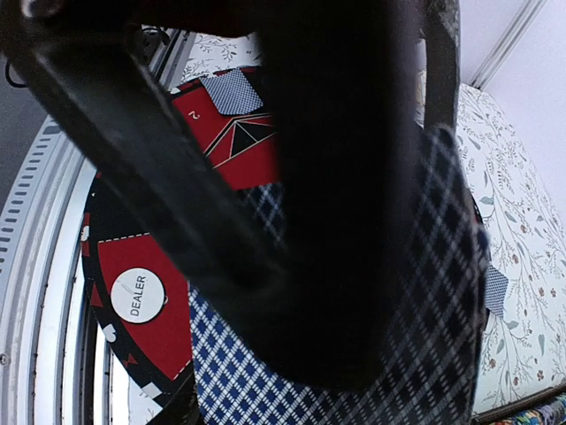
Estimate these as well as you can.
> What is the depth value of the spot at (491, 273)?
roughly 12.2 in
> Let me check the distance from the spot at (491, 273) to the spot at (486, 99).
roughly 19.6 in
> Estimate the true distance between the spot at (75, 354) and the spot at (85, 401).
roughly 1.6 in
> What's the camera's distance to the spot at (39, 137)?
roughly 10.9 in
> The spot at (486, 99) vs the spot at (96, 266): is the first one nearer the camera?
no
> please estimate depth for the spot at (85, 401)
roughly 6.9 in
> From this vantage point, how far off is the spot at (85, 314)?
roughly 8.2 in
> Camera-to-spot at (75, 354) range?
roughly 7.4 in
